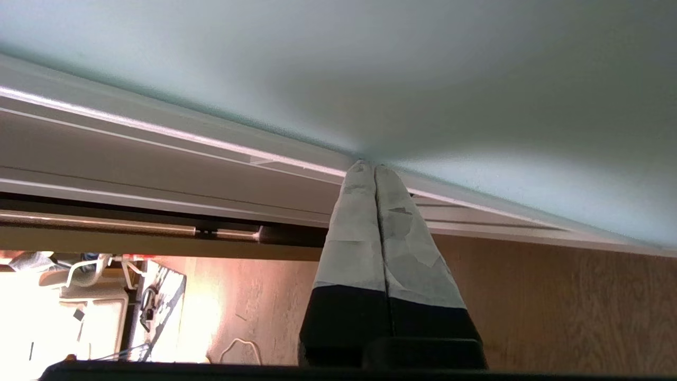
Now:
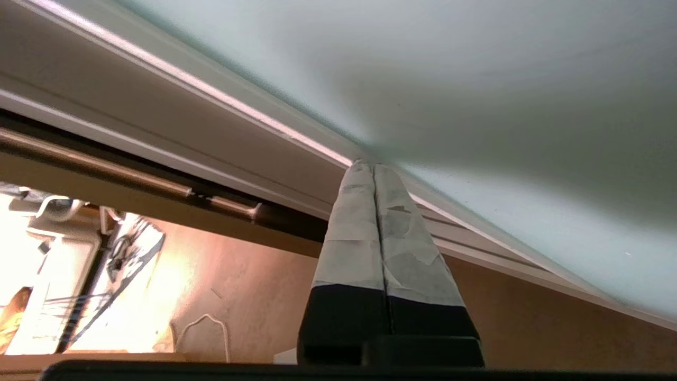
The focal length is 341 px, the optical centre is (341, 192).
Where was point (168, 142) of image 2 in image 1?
[160, 192]
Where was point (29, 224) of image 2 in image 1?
[61, 295]
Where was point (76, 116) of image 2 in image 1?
[88, 188]
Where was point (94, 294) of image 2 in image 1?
[133, 347]
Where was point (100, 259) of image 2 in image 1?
[132, 313]
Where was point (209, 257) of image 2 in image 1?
[228, 287]
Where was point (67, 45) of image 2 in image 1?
[72, 138]
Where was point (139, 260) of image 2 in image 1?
[167, 306]
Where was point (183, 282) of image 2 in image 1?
[210, 315]
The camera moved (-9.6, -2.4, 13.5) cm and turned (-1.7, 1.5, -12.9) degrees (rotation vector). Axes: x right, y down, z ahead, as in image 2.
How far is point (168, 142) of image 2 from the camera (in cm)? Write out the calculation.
Match in image 1: (160, 192)
Lens distortion: small
With the camera's turn undone = (160, 192) rotated by (1.7, -1.5, 12.9) degrees = (154, 140)
Disparity in x = 154 - 168 = -14 px
Pixels from centre = 154 - 341 = -187 px
Depth = (focal length * move right - pixels from centre * move ahead) / disparity = (341 * (-9.6) - (-187) * 13.5) / (-14) = (-3273.6 - (-2524.5)) / (-14) = -749.1 / (-14) = 53.5 cm
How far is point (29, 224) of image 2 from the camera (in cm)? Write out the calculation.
Match in image 1: (61, 295)
Lens distortion: small
With the camera's turn undone = (61, 295) rotated by (1.7, -1.5, 12.9) degrees = (32, 219)
Disparity in y = 219 - 224 = -5 px, too small to triangulate
Estimated depth ~ 280.7 cm
